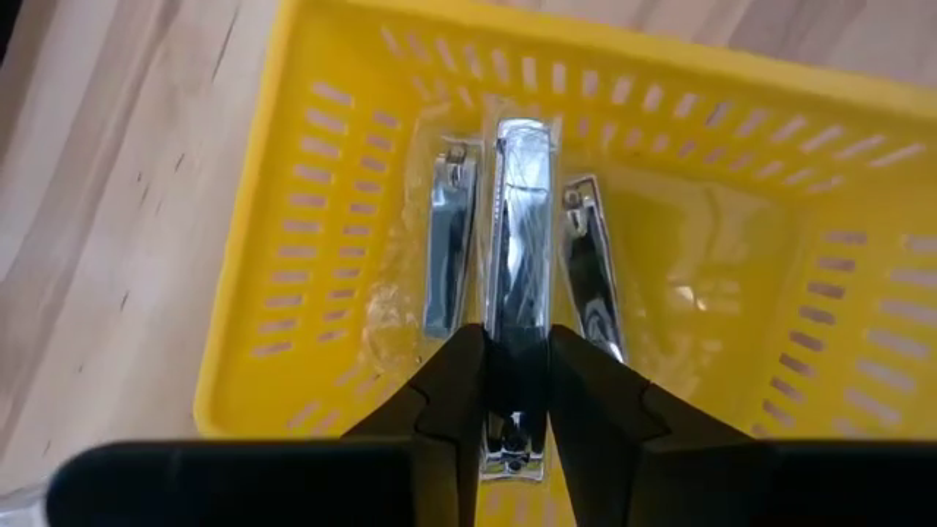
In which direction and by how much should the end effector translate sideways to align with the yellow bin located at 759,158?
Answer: right 5.8 centimetres
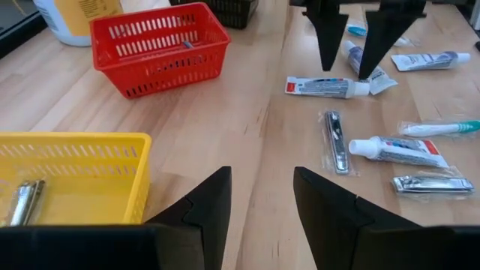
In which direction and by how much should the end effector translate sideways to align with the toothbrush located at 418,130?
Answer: right 19.0 centimetres
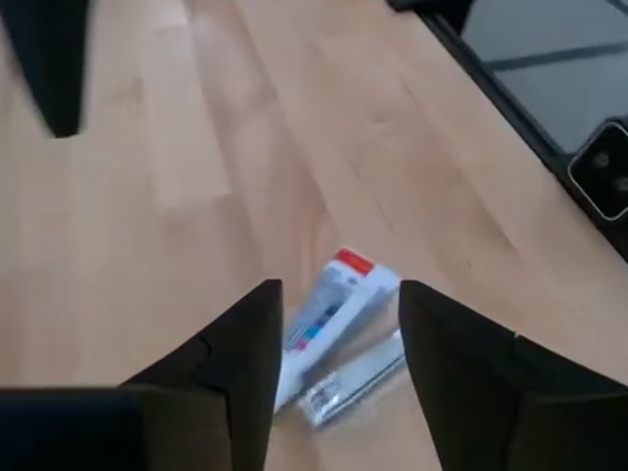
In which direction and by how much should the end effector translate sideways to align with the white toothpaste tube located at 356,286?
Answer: right 1.6 centimetres
